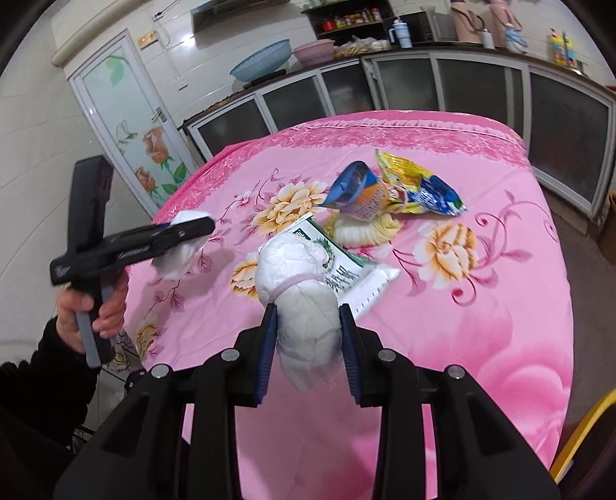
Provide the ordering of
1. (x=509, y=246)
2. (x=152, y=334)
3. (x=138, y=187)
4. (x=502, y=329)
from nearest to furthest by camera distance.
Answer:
(x=502, y=329) → (x=509, y=246) → (x=152, y=334) → (x=138, y=187)

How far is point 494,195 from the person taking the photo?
25.4 centimetres

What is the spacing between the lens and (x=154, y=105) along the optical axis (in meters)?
1.439

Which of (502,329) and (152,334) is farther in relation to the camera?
(152,334)

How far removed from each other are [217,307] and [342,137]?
18.94 inches

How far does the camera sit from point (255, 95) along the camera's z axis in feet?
4.216

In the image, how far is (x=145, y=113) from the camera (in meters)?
1.446

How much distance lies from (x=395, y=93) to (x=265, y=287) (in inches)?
71.32

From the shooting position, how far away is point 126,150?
60.76 inches

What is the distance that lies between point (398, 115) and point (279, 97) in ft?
3.792

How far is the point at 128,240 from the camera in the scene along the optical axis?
15.1 centimetres

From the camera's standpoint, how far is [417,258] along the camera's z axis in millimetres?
240

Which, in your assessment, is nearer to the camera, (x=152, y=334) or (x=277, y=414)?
(x=277, y=414)

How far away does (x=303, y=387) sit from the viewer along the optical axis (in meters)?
0.110

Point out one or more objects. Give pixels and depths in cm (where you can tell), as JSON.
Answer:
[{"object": "blue cup", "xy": [358, 192], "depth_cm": 21.6}, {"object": "glass door", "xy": [131, 123]}, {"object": "yellow snack bag", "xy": [420, 185], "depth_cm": 28.4}, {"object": "yellowish cloth", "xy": [366, 227], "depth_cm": 26.7}, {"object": "pink band", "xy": [298, 279]}]

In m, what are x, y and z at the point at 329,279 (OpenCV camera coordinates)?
(0.022, 0.029, 0.236)

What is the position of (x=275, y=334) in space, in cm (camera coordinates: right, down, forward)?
(-1.6, 4.1, 11.0)
